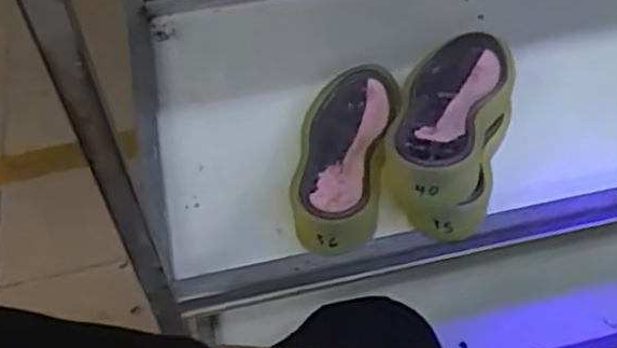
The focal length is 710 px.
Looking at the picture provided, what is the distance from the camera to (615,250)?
1.142 metres

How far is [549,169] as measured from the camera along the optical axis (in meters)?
0.839

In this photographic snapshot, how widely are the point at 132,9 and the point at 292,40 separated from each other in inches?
8.93

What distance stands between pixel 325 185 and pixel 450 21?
0.421 meters

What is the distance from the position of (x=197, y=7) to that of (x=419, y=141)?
1.396 feet

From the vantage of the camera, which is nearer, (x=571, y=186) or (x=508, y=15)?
(x=571, y=186)

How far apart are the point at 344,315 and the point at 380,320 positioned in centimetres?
3.8

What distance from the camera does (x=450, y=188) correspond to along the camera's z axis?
2.144 feet

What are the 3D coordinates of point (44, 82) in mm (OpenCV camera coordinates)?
(-762, -265, 2088)

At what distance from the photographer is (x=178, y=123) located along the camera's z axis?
0.850m

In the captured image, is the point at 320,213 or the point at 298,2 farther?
the point at 298,2

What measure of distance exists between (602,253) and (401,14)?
0.519 meters

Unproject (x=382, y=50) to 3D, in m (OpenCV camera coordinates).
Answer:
(0.110, -0.183, 1.039)

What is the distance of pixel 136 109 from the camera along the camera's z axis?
780 millimetres

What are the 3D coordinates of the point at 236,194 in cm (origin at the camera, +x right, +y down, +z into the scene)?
(-7.7, 2.2, 76.8)

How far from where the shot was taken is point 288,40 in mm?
1031

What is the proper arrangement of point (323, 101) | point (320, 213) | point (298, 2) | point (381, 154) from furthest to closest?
1. point (298, 2)
2. point (323, 101)
3. point (381, 154)
4. point (320, 213)

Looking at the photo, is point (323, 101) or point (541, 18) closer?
point (323, 101)

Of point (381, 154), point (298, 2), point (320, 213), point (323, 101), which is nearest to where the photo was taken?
point (320, 213)

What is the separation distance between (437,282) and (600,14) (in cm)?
49.7

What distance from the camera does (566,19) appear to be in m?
1.076

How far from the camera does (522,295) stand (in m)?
1.150

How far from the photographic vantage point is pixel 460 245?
0.720 meters
